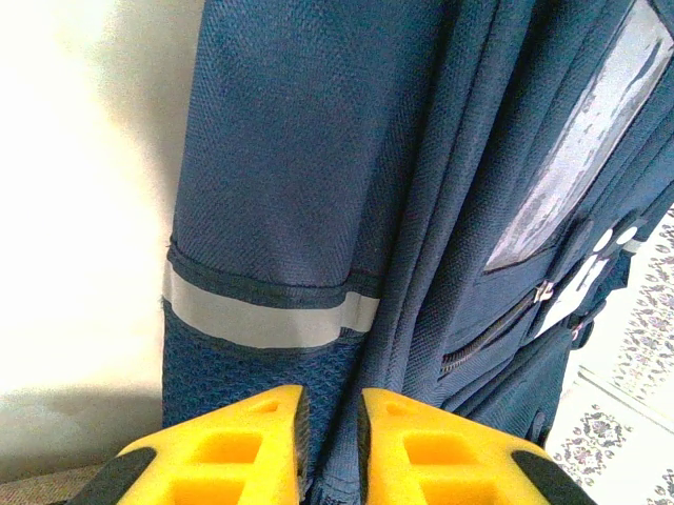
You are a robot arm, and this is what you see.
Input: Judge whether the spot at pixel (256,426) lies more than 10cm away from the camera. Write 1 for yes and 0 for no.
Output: 0
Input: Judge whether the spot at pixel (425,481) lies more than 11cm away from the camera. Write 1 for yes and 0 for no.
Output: 0
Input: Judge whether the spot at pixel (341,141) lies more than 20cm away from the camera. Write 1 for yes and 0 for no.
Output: 0
